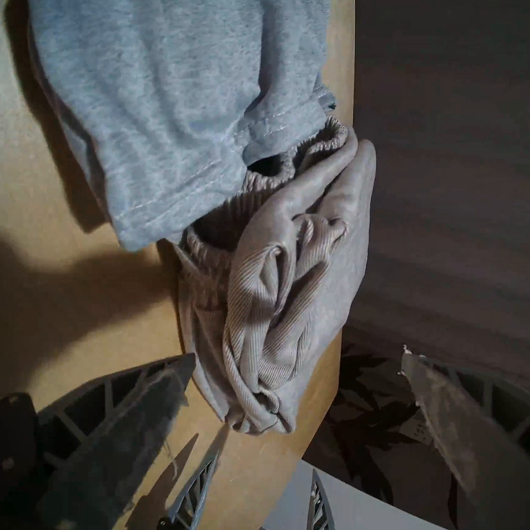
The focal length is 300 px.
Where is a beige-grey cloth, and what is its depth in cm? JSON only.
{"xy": [274, 263], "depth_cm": 13.3}
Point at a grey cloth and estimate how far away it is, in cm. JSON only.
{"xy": [180, 77], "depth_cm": 9.5}
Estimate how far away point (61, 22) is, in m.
0.061
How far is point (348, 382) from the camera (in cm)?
125.1
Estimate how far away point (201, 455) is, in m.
0.269
